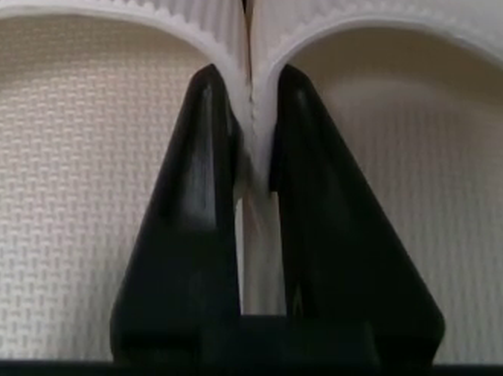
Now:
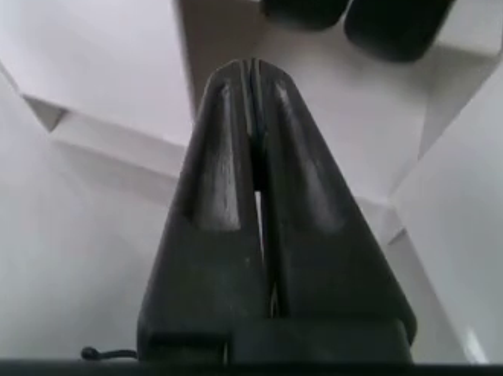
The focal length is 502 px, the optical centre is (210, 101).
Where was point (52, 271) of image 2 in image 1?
out of view
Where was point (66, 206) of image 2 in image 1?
out of view
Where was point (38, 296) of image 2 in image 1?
out of view
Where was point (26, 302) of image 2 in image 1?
out of view
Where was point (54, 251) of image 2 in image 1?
out of view
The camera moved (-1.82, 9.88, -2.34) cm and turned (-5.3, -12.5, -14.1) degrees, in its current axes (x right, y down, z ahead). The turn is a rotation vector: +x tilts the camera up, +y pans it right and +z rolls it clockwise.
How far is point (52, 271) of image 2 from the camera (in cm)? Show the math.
In image 1: out of view, so can't triangulate
Depth by eye ≈ 74.7 cm
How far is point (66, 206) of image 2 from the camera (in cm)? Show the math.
In image 1: out of view, so can't triangulate
Depth by eye ≈ 78.1 cm
